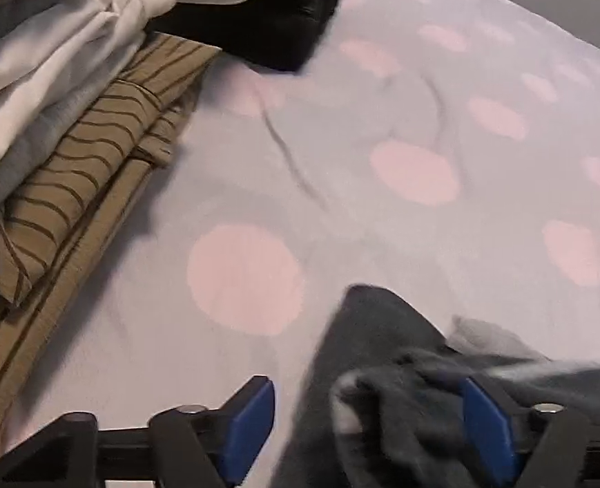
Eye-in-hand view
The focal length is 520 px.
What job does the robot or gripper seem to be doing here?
It seems to be handling laundry on a bed, perhaps folding or sorting clothes.
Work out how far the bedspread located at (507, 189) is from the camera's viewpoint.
about 16.0in
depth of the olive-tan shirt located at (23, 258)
about 7.2in
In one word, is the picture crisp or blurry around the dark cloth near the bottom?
Blurry
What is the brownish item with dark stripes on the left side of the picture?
It looks like a folded piece of striped clothing.
